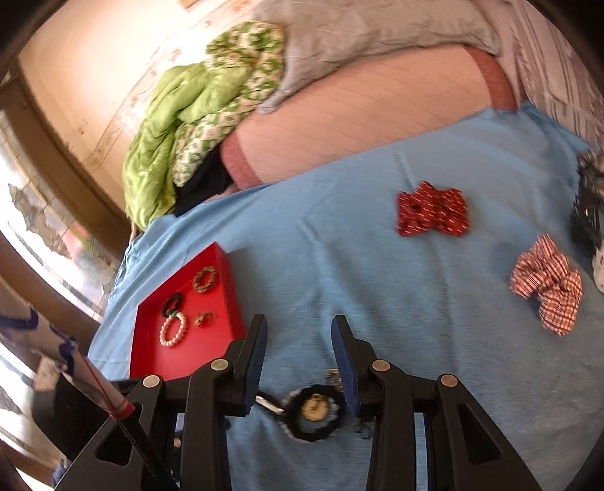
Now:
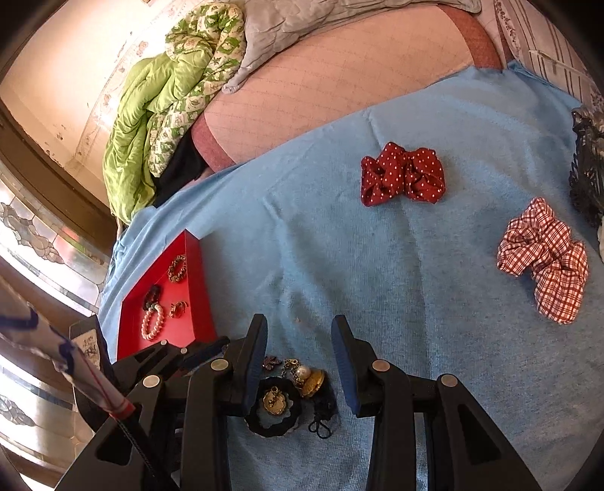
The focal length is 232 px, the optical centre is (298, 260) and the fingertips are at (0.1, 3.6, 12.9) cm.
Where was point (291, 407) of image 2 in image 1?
[337, 411]
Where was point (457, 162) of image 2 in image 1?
[478, 202]
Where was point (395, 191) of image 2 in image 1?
[428, 225]
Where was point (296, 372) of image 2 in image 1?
[338, 381]
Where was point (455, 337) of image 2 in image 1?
[477, 347]
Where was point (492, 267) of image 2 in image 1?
[506, 290]
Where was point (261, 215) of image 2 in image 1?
[297, 235]
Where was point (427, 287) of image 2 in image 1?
[453, 307]
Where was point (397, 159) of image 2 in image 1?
[430, 197]
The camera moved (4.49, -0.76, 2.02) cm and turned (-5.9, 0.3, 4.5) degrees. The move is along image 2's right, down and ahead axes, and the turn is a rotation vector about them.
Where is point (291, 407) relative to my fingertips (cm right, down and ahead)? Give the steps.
Match in image 1: (337, 411)
Lens distortion: too large to triangulate
Depth ≈ 15.3 cm
Right of the camera ≈ -0.5 cm
Down from the camera ≈ 11.4 cm
From the fingertips = (right, down, depth) − fingertips = (-0.5, 11.4, 15.3) − (0.1, 3.6, 12.9) = (-0.6, 7.8, 2.4) cm
Between the fingers? no
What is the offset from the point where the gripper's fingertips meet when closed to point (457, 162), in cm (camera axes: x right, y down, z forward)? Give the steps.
Match in image 1: (478, 202)
Lens distortion: too large to triangulate
Depth ≈ 19.2 cm
Right of the camera ≈ 17.4 cm
Down from the camera ≈ -10.6 cm
From the fingertips = (right, down, depth) − fingertips = (17.4, -10.6, 19.2) − (0.1, 3.6, 12.9) = (17.3, -14.2, 6.3) cm
Between the fingers? no
